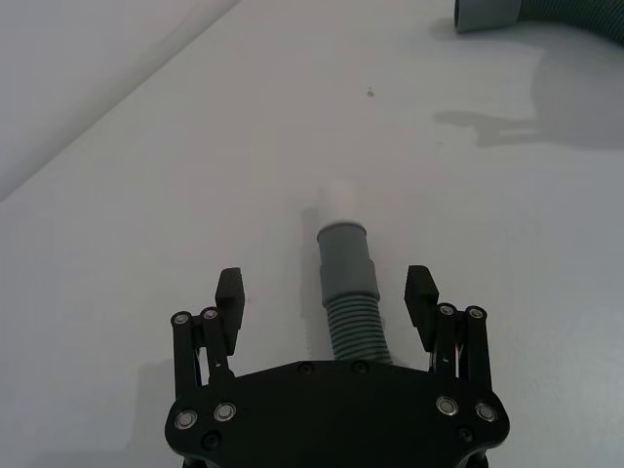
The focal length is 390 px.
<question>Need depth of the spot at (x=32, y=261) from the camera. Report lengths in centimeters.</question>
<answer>18.4 cm</answer>
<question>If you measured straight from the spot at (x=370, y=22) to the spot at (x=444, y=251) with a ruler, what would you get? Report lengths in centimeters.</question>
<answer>20.0 cm</answer>
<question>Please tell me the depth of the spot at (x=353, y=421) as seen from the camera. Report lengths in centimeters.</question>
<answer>9.6 cm</answer>
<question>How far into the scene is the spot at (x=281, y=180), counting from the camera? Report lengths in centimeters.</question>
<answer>20.7 cm</answer>
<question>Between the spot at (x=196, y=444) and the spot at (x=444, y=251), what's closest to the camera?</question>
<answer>the spot at (x=196, y=444)</answer>
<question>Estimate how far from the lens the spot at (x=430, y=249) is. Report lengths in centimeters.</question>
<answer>18.5 cm</answer>
